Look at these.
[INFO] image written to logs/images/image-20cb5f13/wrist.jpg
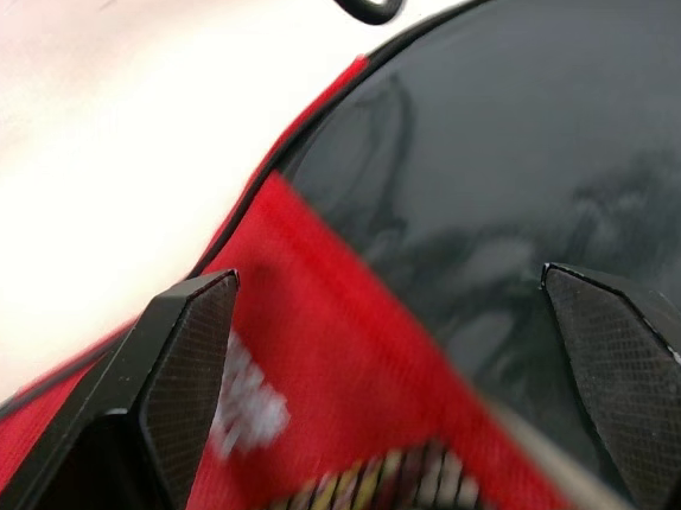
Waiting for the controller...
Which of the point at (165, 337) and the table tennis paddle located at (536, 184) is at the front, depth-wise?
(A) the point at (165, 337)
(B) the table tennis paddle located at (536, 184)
(A) the point at (165, 337)
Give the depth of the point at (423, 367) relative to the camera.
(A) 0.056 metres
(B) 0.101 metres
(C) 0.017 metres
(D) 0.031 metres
(B) 0.101 metres
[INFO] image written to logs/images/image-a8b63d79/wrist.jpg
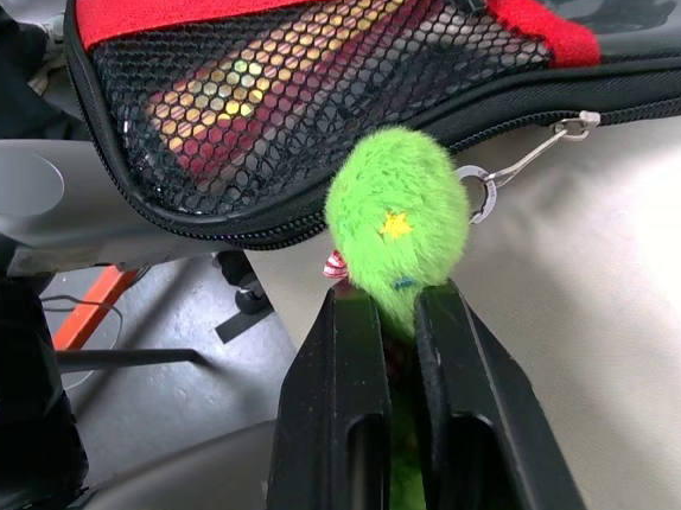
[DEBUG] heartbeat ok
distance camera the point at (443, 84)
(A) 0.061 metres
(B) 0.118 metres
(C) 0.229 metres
(B) 0.118 metres
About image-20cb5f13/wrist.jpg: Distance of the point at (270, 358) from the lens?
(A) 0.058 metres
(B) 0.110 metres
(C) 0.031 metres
(B) 0.110 metres
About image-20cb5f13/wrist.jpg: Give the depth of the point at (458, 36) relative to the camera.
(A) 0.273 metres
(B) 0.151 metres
(B) 0.151 metres
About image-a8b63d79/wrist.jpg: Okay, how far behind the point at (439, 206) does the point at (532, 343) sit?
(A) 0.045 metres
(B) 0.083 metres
(A) 0.045 metres
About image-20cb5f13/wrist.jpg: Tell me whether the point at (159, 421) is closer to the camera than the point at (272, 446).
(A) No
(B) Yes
(B) Yes
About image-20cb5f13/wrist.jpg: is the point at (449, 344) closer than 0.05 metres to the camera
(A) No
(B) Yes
(A) No
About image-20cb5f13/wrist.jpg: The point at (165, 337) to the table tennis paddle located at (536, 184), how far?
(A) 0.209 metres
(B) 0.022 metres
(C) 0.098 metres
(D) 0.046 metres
(C) 0.098 metres
